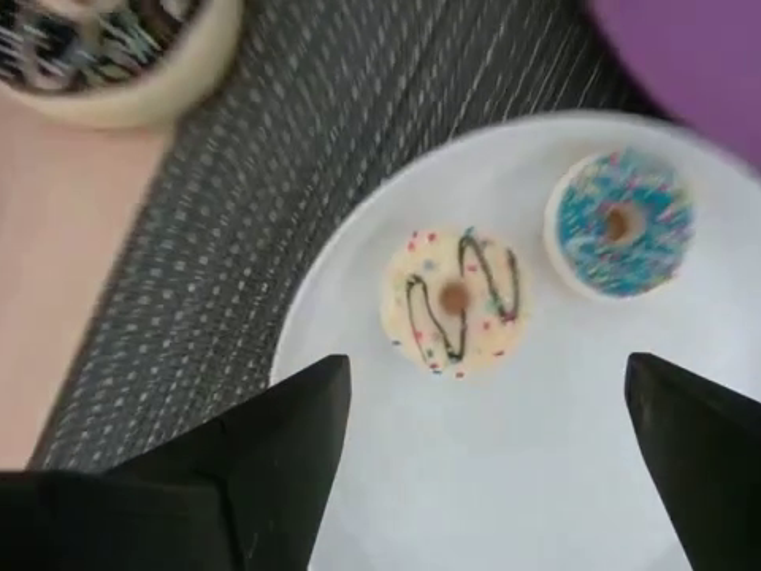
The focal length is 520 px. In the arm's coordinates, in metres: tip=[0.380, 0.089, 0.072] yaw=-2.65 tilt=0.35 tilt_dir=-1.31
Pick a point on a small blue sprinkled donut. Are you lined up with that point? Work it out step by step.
Small blue sprinkled donut: pixel (619, 222)
Spot straight below the gripper: (464, 348)
Gap right in the image ≈ 0.049 m
Gap up in the image ≈ 0.041 m
Image right, in the arm's axes = (cos(yaw), sin(yaw)) = (cos(-2.65), sin(-2.65)) = (-0.882, -0.472)
Image up, in the arm's axes = (-sin(yaw), cos(yaw)) = (0.472, -0.882)
Move = gap right × image right + gap up × image up = 0.049 × (-0.882, -0.472) + 0.041 × (0.472, -0.882) = (-0.024, -0.059) m
Goal = tip + move = (0.380, 0.089) + (-0.024, -0.059) = (0.356, 0.030) m
Length of the move = √((-0.024)² + (-0.059)²) = 0.064 m
Lined up (within 0.02 m)? 0.064 ≥ 0.02, so no
